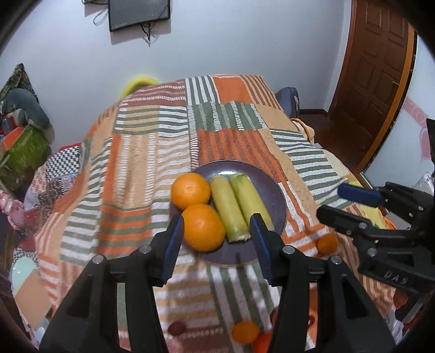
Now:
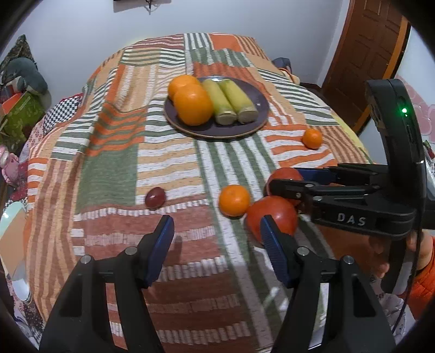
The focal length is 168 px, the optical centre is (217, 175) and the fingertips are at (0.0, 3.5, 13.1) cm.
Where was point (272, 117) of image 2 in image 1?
[289, 224]
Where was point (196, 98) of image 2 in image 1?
[205, 228]
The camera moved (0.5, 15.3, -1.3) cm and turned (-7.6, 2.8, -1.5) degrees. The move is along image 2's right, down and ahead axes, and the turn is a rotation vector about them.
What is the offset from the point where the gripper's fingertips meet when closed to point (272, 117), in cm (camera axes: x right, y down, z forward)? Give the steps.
Match in image 1: (289, 224)
Lens distortion: too large to triangulate
Depth by eye ≈ 27.7 cm
Right of the camera ≈ 9.7 cm
Down from the camera ≈ -10.3 cm
Offset = (right, down, depth) - fingertips = (9.7, -10.3, 27.7) - (0.0, 3.5, 13.1) = (9.7, -13.8, 14.6) cm
Between the fingers? no
